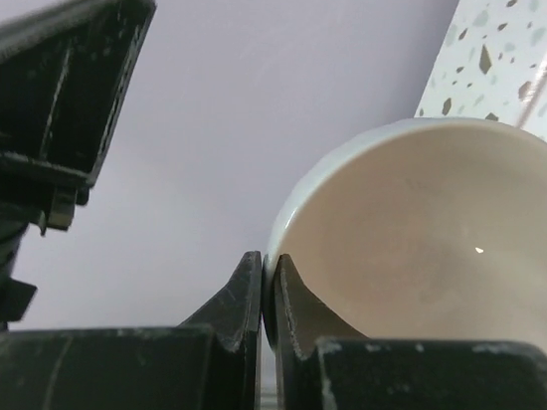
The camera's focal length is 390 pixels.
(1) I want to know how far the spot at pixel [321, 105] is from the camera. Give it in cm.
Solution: The depth is 51.4 cm.
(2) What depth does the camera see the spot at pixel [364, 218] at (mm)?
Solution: Roughly 157 mm.
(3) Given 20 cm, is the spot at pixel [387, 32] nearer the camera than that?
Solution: no
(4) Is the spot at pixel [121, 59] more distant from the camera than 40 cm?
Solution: no
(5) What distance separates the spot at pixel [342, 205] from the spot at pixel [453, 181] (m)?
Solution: That's roughly 0.043 m.
